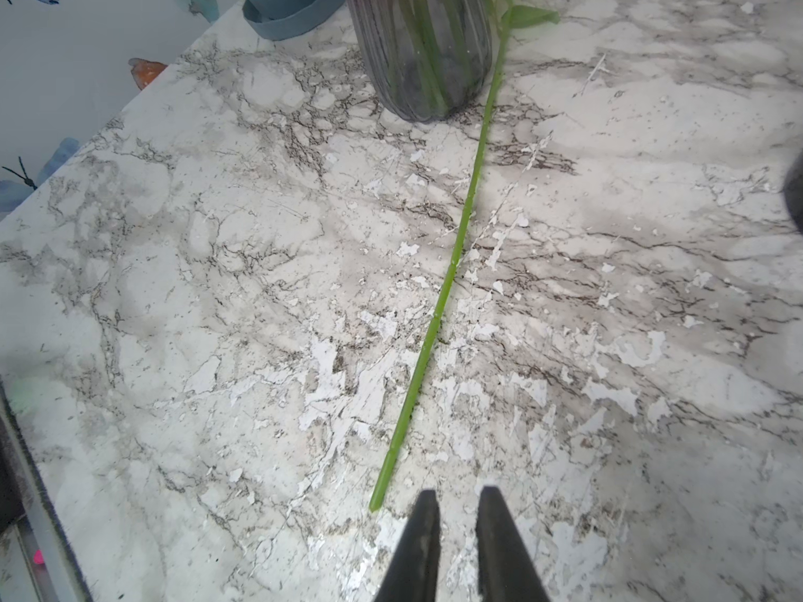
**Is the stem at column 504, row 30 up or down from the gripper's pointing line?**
Up.

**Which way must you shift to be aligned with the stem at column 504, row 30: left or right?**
Right.

